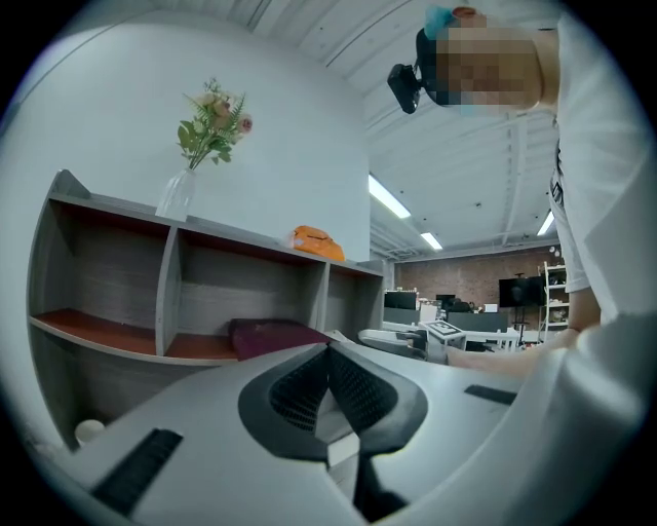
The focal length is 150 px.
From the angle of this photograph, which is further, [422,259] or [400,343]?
[422,259]

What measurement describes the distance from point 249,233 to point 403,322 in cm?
240.0

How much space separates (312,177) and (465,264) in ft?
17.318

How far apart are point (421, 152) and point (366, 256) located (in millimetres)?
1926

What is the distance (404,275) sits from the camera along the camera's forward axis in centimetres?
492.5

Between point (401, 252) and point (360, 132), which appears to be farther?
point (401, 252)

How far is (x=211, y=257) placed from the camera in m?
0.316

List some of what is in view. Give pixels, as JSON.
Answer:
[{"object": "book", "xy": [269, 335]}]

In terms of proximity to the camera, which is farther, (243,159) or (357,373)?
(243,159)

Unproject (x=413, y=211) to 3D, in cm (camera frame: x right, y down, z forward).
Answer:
(172.0, -109.1, 289.3)

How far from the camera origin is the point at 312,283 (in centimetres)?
39.9

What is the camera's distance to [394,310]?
227.2 centimetres

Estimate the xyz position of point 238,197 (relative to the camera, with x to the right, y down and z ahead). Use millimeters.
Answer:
(-251, -182, 371)

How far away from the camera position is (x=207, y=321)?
29.6 centimetres

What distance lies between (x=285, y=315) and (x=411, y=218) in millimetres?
3564

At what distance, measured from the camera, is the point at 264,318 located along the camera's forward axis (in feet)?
1.262

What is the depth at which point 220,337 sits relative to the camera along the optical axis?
296 millimetres

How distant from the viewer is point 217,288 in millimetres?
319
